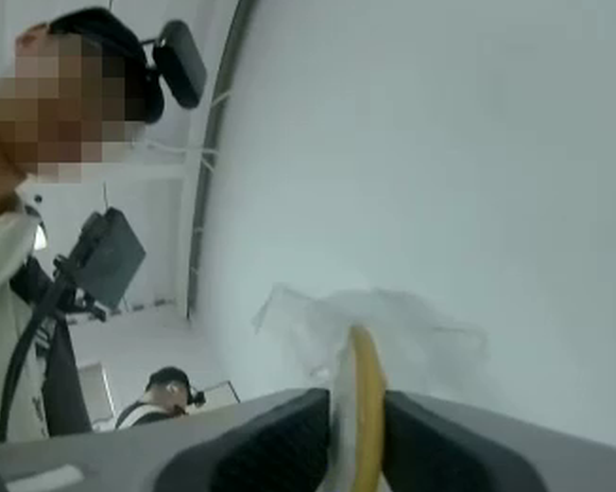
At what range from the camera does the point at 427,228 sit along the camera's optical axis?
2.035ft

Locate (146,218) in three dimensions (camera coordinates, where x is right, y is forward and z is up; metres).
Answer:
(-1.174, 1.974, 0.195)

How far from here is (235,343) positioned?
6.404 feet

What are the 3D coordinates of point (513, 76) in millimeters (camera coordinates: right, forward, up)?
(380, 407, 331)

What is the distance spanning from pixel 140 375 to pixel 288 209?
7.772 feet

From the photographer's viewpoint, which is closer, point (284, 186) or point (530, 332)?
point (530, 332)

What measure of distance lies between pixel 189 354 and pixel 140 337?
555 mm

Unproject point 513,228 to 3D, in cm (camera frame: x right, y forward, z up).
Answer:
(39.1, 45.7, 3.6)

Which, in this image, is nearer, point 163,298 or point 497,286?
point 497,286

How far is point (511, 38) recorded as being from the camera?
15.40 inches

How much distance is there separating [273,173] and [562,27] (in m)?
1.063

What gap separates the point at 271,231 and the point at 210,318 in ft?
4.921

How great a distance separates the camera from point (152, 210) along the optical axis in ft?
6.372

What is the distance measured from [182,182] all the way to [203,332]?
1.643 m

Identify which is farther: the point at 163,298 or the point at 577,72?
the point at 163,298

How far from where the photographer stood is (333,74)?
0.818 metres

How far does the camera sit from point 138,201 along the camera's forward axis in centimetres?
184.1

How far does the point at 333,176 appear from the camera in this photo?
0.877m

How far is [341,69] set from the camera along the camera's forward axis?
0.787 m

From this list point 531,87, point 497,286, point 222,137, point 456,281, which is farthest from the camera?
point 222,137

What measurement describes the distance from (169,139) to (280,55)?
88.0 cm

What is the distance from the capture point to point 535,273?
42.8 cm

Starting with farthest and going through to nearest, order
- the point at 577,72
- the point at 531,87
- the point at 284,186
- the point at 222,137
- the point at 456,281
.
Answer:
the point at 222,137
the point at 284,186
the point at 456,281
the point at 531,87
the point at 577,72
